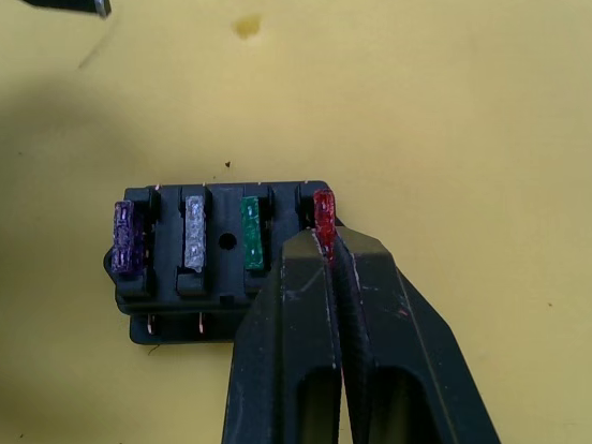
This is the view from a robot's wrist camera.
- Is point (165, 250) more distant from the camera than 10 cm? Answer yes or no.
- yes
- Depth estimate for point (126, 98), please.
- 15.7 cm
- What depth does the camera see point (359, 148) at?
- 15.2 cm
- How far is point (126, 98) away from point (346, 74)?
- 8.5 cm
